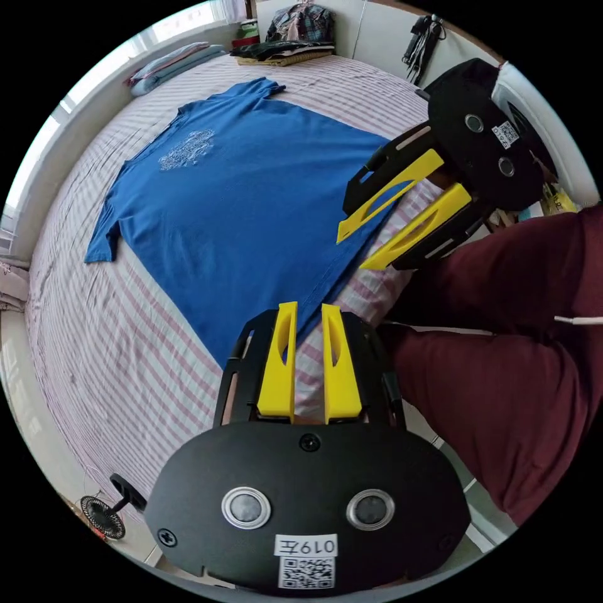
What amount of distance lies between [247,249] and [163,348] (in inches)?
8.89

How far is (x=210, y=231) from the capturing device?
24.1 cm

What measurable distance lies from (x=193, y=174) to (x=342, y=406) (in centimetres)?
40.5

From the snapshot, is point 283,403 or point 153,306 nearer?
point 283,403

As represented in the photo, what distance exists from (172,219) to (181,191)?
60mm

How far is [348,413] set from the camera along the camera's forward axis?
6.1 centimetres

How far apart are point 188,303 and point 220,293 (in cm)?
6.1

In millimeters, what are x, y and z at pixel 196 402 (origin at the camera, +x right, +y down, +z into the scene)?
(-180, 161, 237)

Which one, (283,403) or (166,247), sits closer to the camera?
(283,403)

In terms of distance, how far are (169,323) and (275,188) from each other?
281 mm

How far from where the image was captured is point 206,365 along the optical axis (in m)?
0.241

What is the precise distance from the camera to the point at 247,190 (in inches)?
9.54

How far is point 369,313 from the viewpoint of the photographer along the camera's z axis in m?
0.247

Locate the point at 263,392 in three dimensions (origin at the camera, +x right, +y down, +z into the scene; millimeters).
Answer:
(-17, 36, 67)

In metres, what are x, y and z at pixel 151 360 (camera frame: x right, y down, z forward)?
(-0.283, 0.101, 0.244)

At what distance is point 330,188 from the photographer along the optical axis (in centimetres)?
24.0

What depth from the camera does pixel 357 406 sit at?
62 millimetres

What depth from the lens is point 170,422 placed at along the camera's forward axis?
232 mm

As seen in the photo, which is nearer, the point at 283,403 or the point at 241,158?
the point at 283,403

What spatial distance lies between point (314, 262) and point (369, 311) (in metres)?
0.107

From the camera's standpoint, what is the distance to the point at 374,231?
236 millimetres
